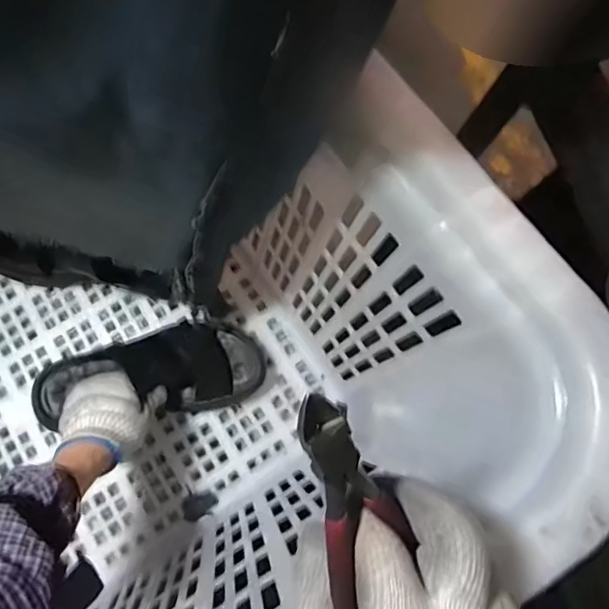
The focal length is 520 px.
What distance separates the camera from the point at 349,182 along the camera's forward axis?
0.369 metres

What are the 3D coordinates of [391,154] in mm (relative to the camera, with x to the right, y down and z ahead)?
(51, -93, 322)

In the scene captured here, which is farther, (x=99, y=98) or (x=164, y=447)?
(x=164, y=447)

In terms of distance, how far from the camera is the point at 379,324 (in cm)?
47.1

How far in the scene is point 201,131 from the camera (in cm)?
27.3

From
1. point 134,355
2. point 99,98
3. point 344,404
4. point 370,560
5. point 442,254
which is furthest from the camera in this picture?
point 344,404

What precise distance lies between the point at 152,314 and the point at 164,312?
16 mm

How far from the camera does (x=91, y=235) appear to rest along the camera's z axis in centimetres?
46.5

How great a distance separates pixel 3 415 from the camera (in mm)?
615

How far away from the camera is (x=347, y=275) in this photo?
1.536ft

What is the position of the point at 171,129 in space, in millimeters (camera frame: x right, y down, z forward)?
(-75, -98, 275)

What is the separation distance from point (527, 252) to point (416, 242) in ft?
0.234

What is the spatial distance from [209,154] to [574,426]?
0.799 ft

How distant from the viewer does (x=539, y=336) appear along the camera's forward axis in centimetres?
30.0

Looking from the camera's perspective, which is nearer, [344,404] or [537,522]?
[537,522]

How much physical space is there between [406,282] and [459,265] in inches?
2.60

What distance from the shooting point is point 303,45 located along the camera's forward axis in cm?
20.3

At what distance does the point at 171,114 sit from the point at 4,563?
27.4cm

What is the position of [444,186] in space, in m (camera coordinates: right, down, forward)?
(0.077, -0.069, 0.309)

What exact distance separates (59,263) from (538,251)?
1.842ft

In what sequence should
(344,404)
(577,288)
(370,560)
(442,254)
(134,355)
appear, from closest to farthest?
(370,560) → (577,288) → (442,254) → (134,355) → (344,404)

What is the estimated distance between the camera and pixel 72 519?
1.243 ft
